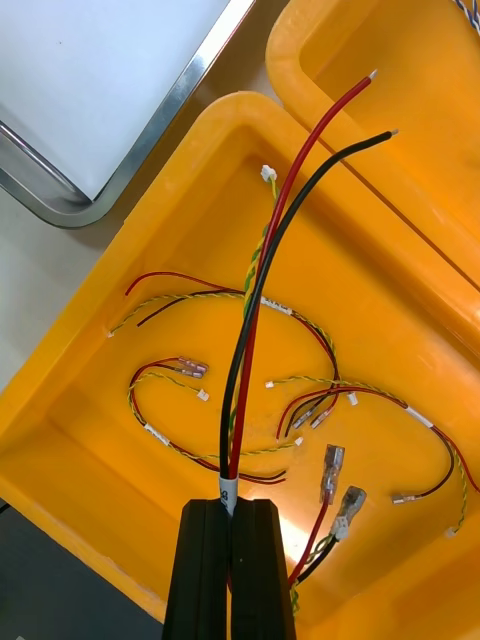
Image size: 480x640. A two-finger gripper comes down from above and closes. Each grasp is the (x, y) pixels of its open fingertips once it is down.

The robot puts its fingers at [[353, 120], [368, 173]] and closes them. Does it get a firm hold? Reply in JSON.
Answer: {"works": true}

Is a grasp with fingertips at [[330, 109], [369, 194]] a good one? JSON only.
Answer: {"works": false, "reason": "blocked"}

